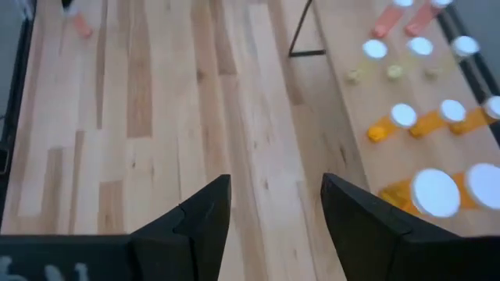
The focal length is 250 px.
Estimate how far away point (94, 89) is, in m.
0.479
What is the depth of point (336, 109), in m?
0.505
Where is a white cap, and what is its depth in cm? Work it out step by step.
Pixel: (434, 188)
Edge pixels: (435, 169), (435, 216)
Size in the image = 216 - 169 = 47 px
Real size ≈ 4.4 cm
Distance = focal length × real size / size in the image = 250 × 4.4 / 47 = 23.4 cm
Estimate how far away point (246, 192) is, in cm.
43.6
